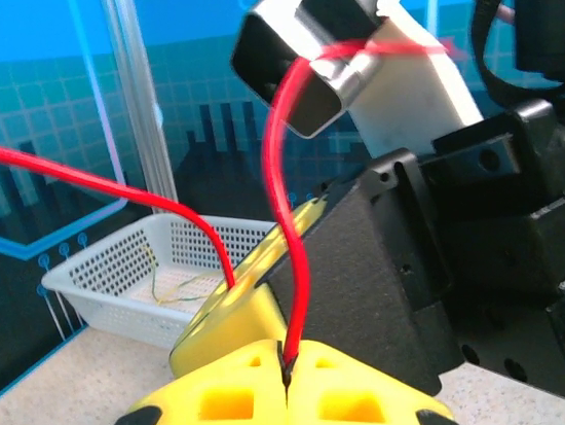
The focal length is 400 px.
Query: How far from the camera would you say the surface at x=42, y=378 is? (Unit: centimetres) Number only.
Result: 53.6
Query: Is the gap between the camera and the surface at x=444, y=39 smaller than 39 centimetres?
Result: no
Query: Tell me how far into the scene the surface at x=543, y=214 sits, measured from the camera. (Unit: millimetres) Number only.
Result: 85
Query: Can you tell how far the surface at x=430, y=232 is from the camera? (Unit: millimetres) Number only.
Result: 110
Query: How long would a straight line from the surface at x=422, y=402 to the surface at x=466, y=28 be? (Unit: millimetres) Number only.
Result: 573
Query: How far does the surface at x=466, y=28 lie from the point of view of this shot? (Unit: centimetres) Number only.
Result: 52.0
